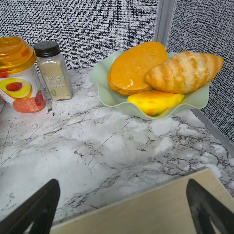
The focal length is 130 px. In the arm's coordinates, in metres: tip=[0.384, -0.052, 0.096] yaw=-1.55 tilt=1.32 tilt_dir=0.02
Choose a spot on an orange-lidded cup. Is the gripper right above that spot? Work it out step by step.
Orange-lidded cup: pixel (7, 75)
Where the gripper would land: (124, 220)
Gap right in the picture ≈ -0.185 m
Gap up in the picture ≈ 0.154 m
Picture right, in the arm's axes = (cos(yaw), sin(yaw)) = (cos(-1.55), sin(-1.55)) = (0.021, -1.000)
Picture up, in the arm's axes = (-sin(yaw), cos(yaw)) = (1.000, 0.021)
Move = gap right · picture right + gap up · picture up = -0.185 · (0.021, -1.000) + 0.154 · (1.000, 0.021) = (0.150, 0.188) m
Target = tip + move = (0.384, -0.052) + (0.150, 0.188) = (0.534, 0.136) m
Distance to move = √(0.150² + 0.188²) = 0.241 m
Lined up (within 0.02 m)? 0.241 ≥ 0.02, so no
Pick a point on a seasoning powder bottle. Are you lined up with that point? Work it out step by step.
Seasoning powder bottle: pixel (54, 72)
Where the gripper would land: (124, 220)
Gap right in the picture ≈ -0.136 m
Gap up in the picture ≈ 0.203 m
Picture right, in the arm's axes = (cos(yaw), sin(yaw)) = (cos(-1.55), sin(-1.55)) = (0.021, -1.000)
Picture up, in the arm's axes = (-sin(yaw), cos(yaw)) = (1.000, 0.021)
Move = gap right · picture right + gap up · picture up = -0.136 · (0.021, -1.000) + 0.203 · (1.000, 0.021) = (0.200, 0.140) m
Target = tip + move = (0.384, -0.052) + (0.200, 0.140) = (0.584, 0.088) m
Distance to move = √(0.200² + 0.140²) = 0.244 m
Lined up (within 0.02 m)? 0.244 ≥ 0.02, so no
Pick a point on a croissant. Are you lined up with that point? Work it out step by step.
Croissant: pixel (183, 70)
Where the gripper would land: (124, 220)
Gap right in the picture ≈ 0.103 m
Gap up in the picture ≈ 0.176 m
Picture right, in the arm's axes = (cos(yaw), sin(yaw)) = (cos(-1.55), sin(-1.55)) = (0.021, -1.000)
Picture up, in the arm's axes = (-sin(yaw), cos(yaw)) = (1.000, 0.021)
Move = gap right · picture right + gap up · picture up = 0.103 · (0.021, -1.000) + 0.176 · (1.000, 0.021) = (0.178, -0.099) m
Target = tip + move = (0.384, -0.052) + (0.178, -0.099) = (0.562, -0.151) m
Distance to move = √(0.178² + (-0.099)²) = 0.204 m
Lined up (within 0.02 m)? 0.204 ≥ 0.02, so no
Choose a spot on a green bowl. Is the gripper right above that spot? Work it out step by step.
Green bowl: pixel (195, 101)
Where the gripper would land: (124, 220)
Gap right in the picture ≈ 0.121 m
Gap up in the picture ≈ 0.140 m
Picture right, in the arm's axes = (cos(yaw), sin(yaw)) = (cos(-1.55), sin(-1.55)) = (0.021, -1.000)
Picture up, in the arm's axes = (-sin(yaw), cos(yaw)) = (1.000, 0.021)
Move = gap right · picture right + gap up · picture up = 0.121 · (0.021, -1.000) + 0.140 · (1.000, 0.021) = (0.143, -0.118) m
Target = tip + move = (0.384, -0.052) + (0.143, -0.118) = (0.527, -0.170) m
Distance to move = √(0.143² + (-0.118)²) = 0.185 m
Lined up (within 0.02 m)? 0.185 ≥ 0.02, so no
